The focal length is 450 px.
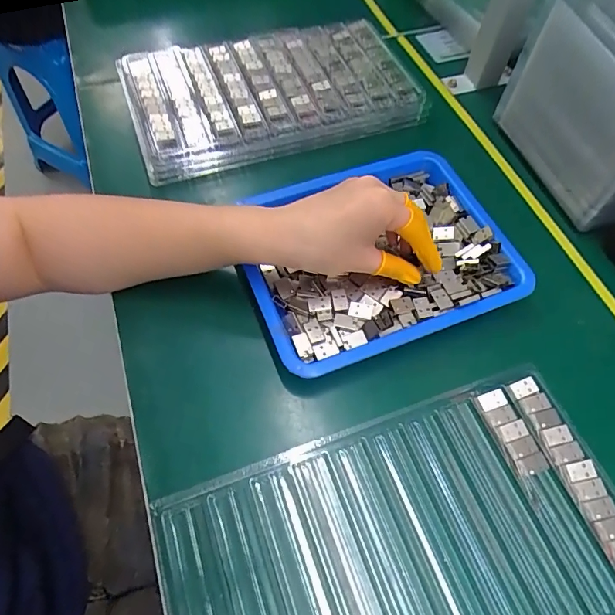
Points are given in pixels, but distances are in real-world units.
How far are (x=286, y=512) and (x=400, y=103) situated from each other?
0.418 m

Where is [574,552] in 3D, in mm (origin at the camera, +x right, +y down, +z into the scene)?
(170, 157, 285)

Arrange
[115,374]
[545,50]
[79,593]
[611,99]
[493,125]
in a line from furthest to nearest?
1. [115,374]
2. [611,99]
3. [493,125]
4. [545,50]
5. [79,593]

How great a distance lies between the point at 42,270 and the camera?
34.5cm

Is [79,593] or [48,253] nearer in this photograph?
[48,253]

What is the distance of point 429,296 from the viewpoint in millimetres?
352

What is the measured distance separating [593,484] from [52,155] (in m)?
1.535

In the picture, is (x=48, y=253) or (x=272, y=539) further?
(x=48, y=253)

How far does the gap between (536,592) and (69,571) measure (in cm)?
36.2

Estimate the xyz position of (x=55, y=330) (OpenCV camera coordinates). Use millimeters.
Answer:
(-639, 58, 1131)

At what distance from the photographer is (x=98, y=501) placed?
435mm

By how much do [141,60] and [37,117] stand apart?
110.5 centimetres

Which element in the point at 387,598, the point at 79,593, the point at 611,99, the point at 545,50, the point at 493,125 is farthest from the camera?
the point at 611,99

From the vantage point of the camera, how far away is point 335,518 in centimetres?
29.2

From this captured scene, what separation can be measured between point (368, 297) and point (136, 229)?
183mm

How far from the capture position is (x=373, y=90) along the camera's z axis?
470 mm

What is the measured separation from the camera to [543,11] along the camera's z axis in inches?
14.71

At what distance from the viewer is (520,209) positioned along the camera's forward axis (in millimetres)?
486

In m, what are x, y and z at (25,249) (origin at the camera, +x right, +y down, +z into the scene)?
(-0.214, -0.044, 0.339)

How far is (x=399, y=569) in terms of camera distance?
28.0 centimetres

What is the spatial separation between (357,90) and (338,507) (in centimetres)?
40.1

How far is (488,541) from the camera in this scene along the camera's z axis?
290mm
